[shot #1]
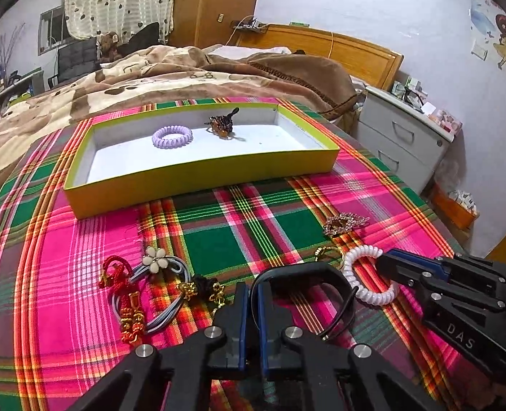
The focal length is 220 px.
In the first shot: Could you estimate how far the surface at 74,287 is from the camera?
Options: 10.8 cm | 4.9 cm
10.8 cm

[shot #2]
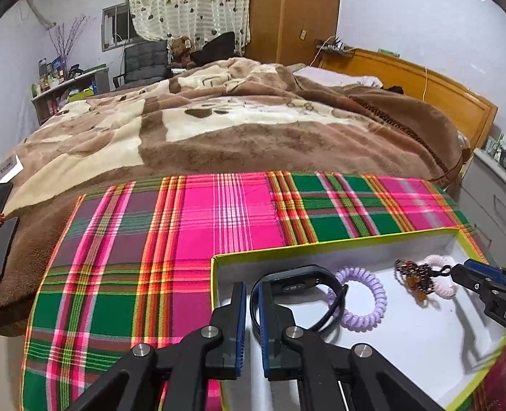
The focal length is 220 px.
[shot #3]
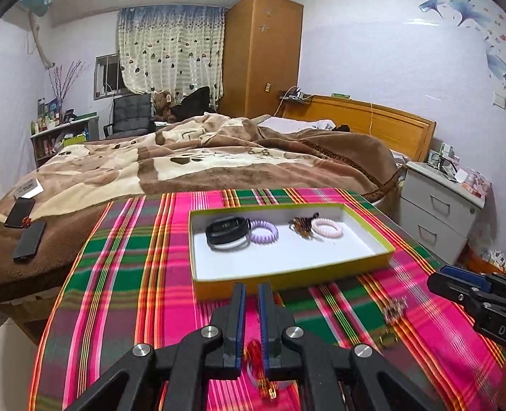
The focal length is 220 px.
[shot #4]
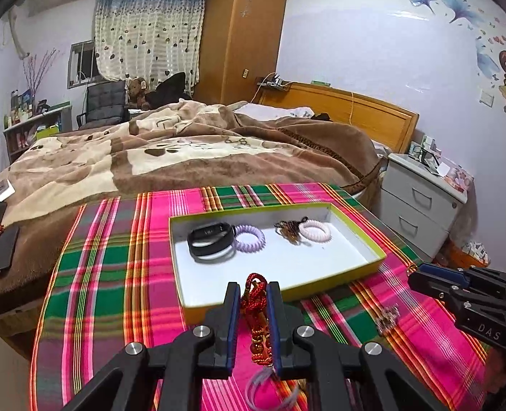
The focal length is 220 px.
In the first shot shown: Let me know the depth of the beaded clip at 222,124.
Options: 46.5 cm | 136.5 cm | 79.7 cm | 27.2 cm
27.2 cm

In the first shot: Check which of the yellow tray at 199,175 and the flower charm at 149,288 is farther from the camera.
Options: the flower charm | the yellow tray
the yellow tray

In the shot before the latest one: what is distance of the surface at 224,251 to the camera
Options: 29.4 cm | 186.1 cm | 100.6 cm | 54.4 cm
29.4 cm

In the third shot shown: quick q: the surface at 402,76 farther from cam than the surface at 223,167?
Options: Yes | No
Yes

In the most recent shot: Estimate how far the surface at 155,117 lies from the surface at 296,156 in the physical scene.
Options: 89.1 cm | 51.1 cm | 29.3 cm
89.1 cm

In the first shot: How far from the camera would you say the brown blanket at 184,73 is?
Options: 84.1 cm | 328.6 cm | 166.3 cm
84.1 cm

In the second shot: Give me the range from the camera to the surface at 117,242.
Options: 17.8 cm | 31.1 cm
17.8 cm

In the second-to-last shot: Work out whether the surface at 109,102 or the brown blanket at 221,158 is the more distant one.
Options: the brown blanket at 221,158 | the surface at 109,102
the surface at 109,102

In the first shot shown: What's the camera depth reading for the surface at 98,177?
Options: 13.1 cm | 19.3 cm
19.3 cm

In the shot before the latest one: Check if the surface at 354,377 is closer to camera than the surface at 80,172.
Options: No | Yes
Yes

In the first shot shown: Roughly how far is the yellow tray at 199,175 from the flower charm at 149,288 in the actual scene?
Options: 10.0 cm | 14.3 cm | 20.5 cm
10.0 cm

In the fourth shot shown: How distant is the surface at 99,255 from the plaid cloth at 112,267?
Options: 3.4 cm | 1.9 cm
3.4 cm

